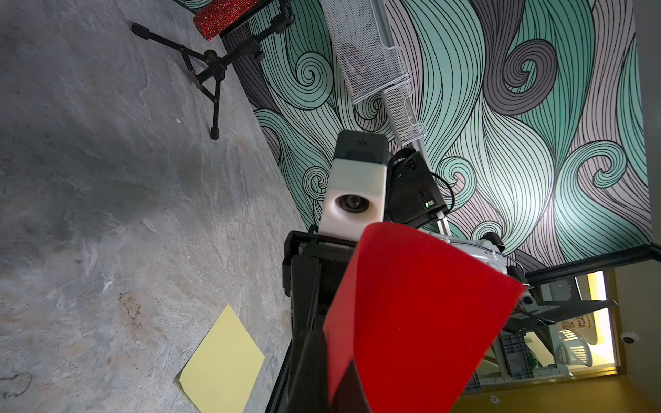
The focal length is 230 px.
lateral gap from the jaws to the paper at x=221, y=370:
Left by 15 centimeters.
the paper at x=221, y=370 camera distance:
33 centimeters.
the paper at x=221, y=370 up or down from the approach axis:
Down.
